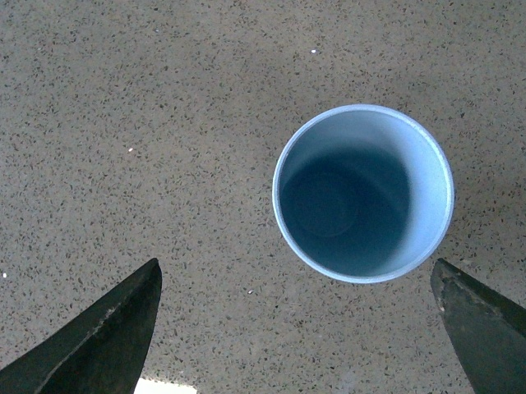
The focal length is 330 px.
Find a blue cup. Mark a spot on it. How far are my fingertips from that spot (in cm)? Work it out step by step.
Where the fingertips would meet: pixel (291, 270), depth ≈ 10.2 cm
Blue cup: pixel (362, 219), depth ≈ 23.5 cm
Forward = object depth - fingertip depth = 23.5 - 10.2 = 13.3 cm
Right of the fingertips ≈ 6.3 cm
Down from the fingertips ≈ -0.9 cm
Straight-line distance = √(forward² + right² + down²) = √(13.3² + 6.3² + (-0.9)²) = 14.7 cm
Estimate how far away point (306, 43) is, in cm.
26.2
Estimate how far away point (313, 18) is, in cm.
26.5
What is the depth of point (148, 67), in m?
0.263
